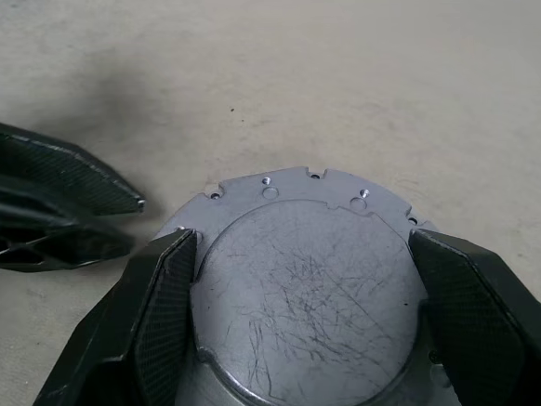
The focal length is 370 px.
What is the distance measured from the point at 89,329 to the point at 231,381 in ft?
0.108

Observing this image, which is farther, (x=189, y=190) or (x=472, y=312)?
(x=189, y=190)

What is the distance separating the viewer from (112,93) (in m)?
0.171

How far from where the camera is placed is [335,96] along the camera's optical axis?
0.584 feet

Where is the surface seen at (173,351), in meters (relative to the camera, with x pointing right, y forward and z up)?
(-0.020, 0.076, -0.031)

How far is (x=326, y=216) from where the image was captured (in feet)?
0.340

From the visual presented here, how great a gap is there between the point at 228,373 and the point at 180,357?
0.011m

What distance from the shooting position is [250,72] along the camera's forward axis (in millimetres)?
185

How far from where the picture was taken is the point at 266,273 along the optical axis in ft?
0.305

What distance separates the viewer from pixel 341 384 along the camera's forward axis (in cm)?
7.7

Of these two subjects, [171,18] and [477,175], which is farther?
[171,18]

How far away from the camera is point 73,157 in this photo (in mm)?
115

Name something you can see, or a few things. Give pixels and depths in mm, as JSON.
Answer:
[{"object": "lid", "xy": [301, 304], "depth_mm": 88}]

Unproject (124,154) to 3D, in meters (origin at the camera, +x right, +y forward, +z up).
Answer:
(-0.060, 0.148, 0.020)

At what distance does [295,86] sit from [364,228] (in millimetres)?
102

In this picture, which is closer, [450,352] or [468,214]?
[450,352]

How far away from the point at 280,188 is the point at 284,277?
31 millimetres

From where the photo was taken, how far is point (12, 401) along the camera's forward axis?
93 mm
